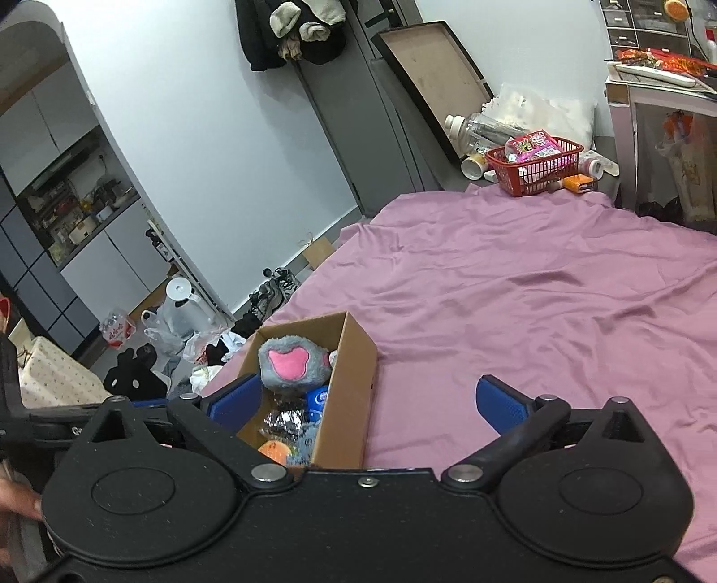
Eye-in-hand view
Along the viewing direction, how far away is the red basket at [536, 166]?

58.4 centimetres.

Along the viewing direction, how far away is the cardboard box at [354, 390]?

36.3 centimetres.

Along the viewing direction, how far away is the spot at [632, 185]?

54.5 centimetres.

